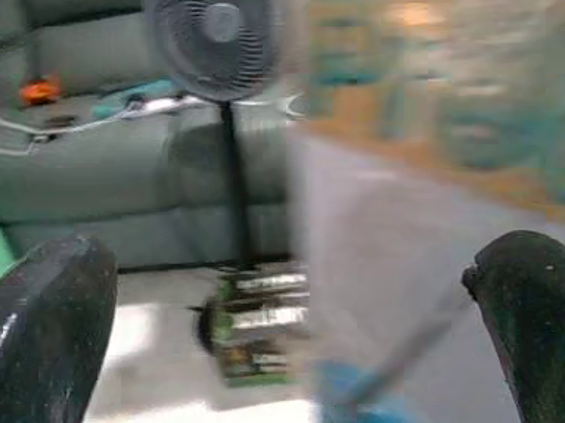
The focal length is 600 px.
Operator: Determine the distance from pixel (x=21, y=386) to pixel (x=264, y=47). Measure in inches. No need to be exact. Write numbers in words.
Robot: thirty-seven inches
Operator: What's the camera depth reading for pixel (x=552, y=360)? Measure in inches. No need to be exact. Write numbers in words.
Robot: three inches
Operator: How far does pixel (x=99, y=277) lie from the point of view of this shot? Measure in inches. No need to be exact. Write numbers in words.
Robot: four inches
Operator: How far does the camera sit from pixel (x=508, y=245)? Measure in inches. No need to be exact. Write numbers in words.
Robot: four inches
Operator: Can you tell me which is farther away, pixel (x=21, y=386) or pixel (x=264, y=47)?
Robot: pixel (x=264, y=47)
